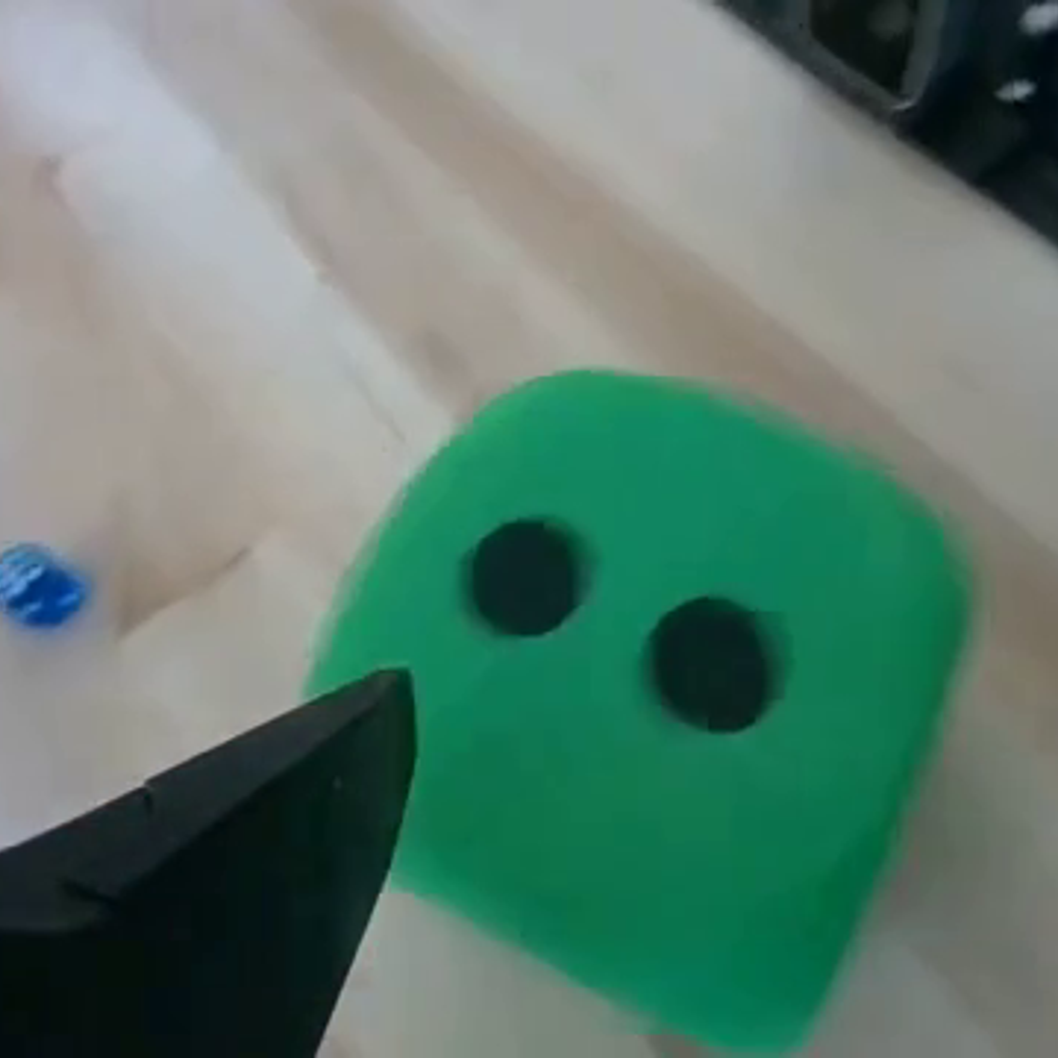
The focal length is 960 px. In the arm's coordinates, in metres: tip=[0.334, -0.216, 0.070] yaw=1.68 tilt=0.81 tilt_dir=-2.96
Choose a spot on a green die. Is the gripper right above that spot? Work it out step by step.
Green die: pixel (656, 589)
Where the gripper would land: (757, 716)
Error right in the image: about -0.012 m
Error up in the image: about 0.015 m
Image right, in the arm's axes = (cos(yaw), sin(yaw)) = (cos(1.68), sin(1.68)) = (-0.109, 0.994)
Image up, in the arm's axes = (-sin(yaw), cos(yaw)) = (-0.994, -0.109)
Move = error right * image right + error up * image up = -0.012 * (-0.109, 0.994) + 0.015 * (-0.994, -0.109) = (-0.014, -0.014) m
Goal = tip + move = (0.334, -0.216) + (-0.014, -0.014) = (0.320, -0.230) m
Length of the move = sqrt((-0.014)^2 + (-0.014)^2) = 0.01980 m
Lined up (within 0.02 m)? 0.01980 < 0.02, so yes
